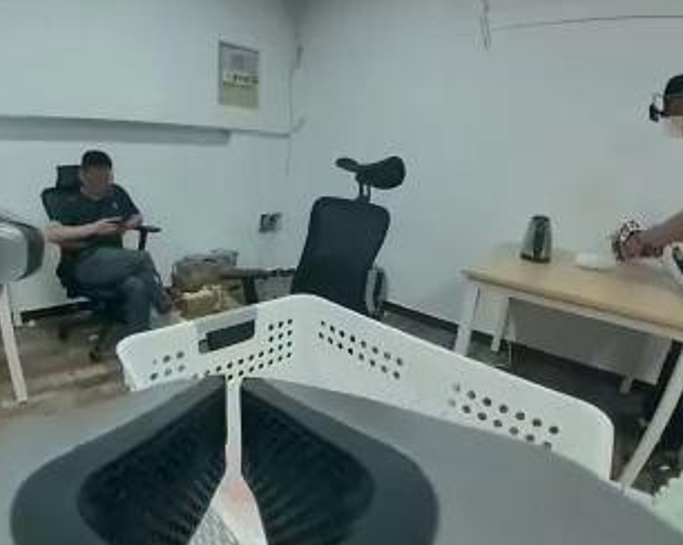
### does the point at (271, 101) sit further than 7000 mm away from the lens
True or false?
False

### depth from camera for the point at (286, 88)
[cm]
Around 300.9 cm

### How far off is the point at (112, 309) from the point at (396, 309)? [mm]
Around 2192 mm

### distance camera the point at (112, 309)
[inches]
Around 69.5 in

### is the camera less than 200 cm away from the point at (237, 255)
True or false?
False

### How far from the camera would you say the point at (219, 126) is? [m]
Around 2.543 m

